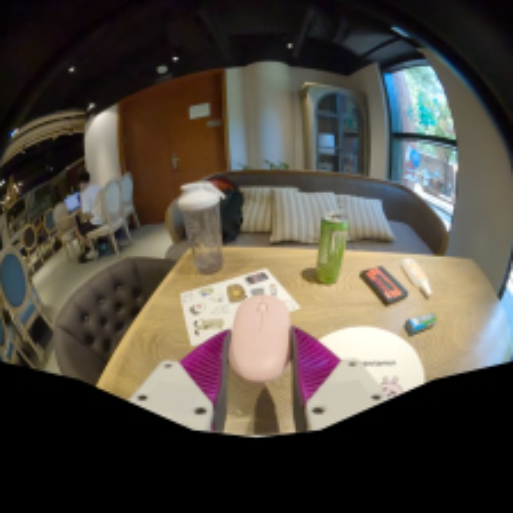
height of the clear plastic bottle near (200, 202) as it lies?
21 centimetres

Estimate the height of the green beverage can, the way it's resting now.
15 centimetres

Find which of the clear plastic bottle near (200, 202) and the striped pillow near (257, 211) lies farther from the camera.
the striped pillow

